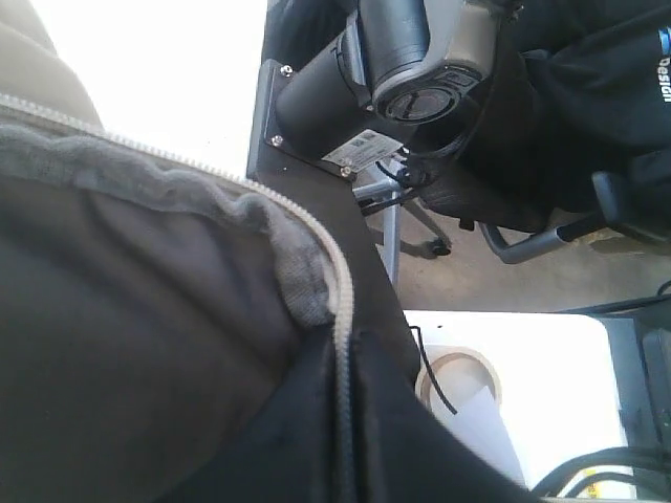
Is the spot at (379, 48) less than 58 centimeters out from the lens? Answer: yes
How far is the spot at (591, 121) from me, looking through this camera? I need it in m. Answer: roughly 0.930 meters
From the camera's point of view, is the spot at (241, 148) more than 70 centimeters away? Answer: no
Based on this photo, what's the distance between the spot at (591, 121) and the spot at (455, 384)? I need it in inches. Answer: roughly 23.8 inches
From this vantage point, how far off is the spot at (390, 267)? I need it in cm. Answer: roughly 156.2 centimeters
